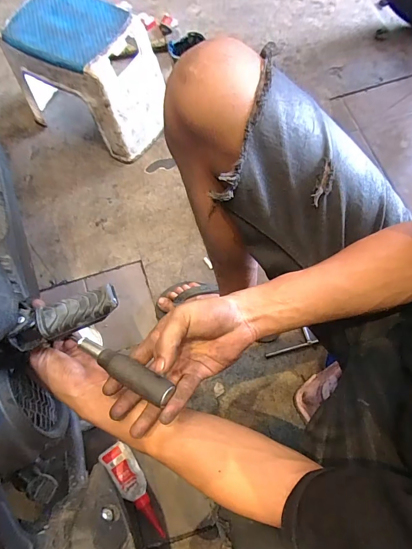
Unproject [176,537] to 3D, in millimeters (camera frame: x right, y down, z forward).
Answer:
(-57, 501, 521)

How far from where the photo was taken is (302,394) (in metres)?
0.596

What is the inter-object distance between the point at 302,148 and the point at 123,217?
0.635 metres

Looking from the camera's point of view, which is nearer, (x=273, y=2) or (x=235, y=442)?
(x=235, y=442)

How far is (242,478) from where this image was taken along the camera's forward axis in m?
0.263

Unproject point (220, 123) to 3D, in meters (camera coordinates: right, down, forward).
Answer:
(0.015, -0.126, 0.326)

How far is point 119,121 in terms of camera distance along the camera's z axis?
0.910 metres

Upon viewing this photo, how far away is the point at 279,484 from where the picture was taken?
0.840 ft

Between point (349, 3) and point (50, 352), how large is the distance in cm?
139.5

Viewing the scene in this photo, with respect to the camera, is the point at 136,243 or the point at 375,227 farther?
the point at 136,243

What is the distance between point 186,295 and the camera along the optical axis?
0.693 meters

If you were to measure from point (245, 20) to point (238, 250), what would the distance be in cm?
110.0

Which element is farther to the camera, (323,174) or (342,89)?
(342,89)

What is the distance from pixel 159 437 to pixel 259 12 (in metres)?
1.397

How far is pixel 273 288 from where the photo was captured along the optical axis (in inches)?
13.49

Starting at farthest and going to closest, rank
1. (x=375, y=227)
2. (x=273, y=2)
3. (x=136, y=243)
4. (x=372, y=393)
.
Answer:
(x=273, y=2) → (x=136, y=243) → (x=375, y=227) → (x=372, y=393)

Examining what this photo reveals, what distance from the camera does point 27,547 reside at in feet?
0.930

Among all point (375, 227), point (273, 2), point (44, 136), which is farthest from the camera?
point (273, 2)

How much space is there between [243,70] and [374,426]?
35.3 cm

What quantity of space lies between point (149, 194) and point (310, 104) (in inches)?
24.50

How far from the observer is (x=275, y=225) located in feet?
1.194

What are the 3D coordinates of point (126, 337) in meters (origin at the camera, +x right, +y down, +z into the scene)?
(-0.175, 0.151, 0.717)

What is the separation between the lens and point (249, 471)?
0.266 metres
